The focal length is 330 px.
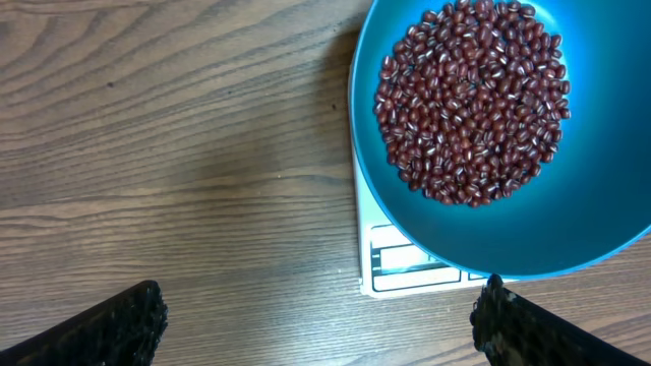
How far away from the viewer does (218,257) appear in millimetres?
251

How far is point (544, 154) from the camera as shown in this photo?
0.668 feet

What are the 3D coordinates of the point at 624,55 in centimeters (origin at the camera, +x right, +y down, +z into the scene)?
(16.1, -7.0, 17.7)

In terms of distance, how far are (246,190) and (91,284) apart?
0.462 ft

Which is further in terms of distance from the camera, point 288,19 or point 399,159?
point 288,19

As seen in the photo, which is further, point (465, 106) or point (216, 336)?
point (216, 336)

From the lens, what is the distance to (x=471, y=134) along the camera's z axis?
0.198 meters

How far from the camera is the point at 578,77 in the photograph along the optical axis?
7.79 inches

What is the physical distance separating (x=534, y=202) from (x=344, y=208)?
12.4 centimetres

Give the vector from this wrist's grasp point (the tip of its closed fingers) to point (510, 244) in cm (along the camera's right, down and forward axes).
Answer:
(10.0, -0.1, 8.3)

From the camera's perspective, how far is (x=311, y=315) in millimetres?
266

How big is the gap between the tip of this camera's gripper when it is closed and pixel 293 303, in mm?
180

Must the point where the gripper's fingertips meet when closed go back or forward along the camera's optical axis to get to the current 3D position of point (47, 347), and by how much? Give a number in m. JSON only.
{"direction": "back", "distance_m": 0.036}

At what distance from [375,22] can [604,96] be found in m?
0.147

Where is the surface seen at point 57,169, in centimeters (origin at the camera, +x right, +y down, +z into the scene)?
(-19.1, -1.0, 23.1)

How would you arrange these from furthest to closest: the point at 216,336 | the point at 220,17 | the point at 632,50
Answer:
the point at 216,336, the point at 220,17, the point at 632,50

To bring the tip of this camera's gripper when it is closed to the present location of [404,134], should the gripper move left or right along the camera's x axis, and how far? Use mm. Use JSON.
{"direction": "right", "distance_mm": 46}

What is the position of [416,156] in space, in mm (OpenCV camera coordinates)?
(53, -17, 198)

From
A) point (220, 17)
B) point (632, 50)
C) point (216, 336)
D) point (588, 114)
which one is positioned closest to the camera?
point (632, 50)

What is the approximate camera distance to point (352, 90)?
5.20 inches

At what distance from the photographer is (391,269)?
244mm

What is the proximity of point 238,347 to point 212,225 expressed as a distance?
10.5 cm

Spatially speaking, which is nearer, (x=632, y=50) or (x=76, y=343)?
(x=76, y=343)

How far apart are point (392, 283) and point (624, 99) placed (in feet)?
0.592

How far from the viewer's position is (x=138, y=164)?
0.767 ft

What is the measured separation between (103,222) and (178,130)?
0.089 m

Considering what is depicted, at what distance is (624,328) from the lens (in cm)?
28.7
